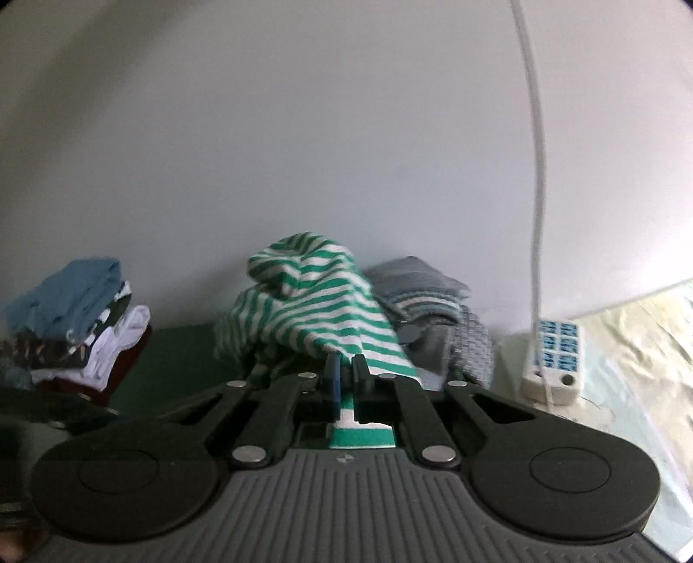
Need depth of the surface at (345,157) from the camera. Answer in a sentence.
=> In this image, the depth of the surface at (345,157) is roughly 45 cm.
Report the depth value at the surface at (529,110). Answer in a sentence.
=> The z-distance from the camera to the surface at (529,110) is 40 cm.
Work out how far the surface at (447,375) is from the camera's viewpoint. Answer in a sentence.
=> The camera sees the surface at (447,375) at a depth of 32 cm.
Distance, the surface at (447,375) to the surface at (167,117)? Answer in a sentence.
=> distance from the surface at (447,375) to the surface at (167,117) is roughly 56 cm
